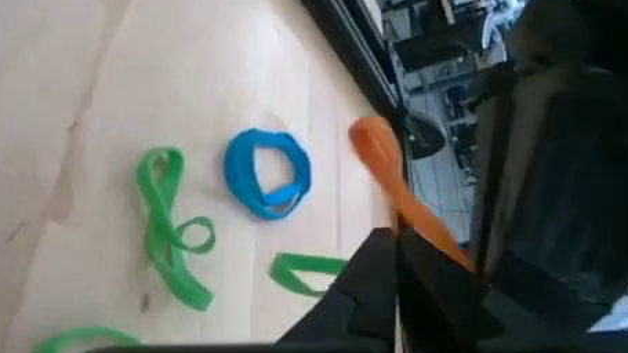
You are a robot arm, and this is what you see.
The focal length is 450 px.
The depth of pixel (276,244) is 9 in.
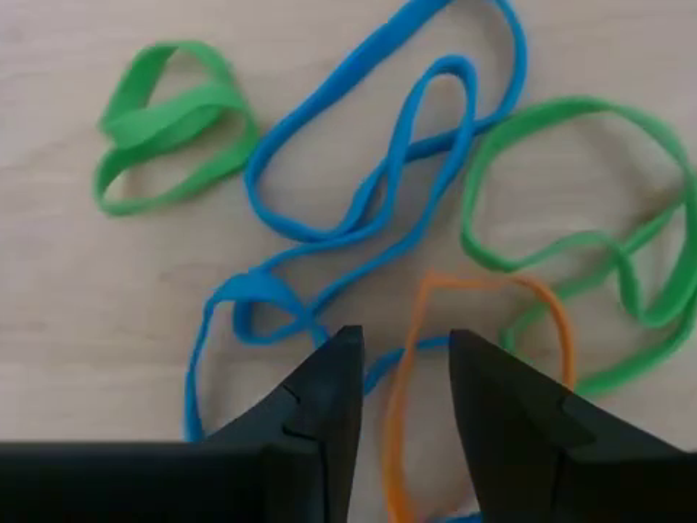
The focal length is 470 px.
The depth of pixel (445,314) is 4 in.
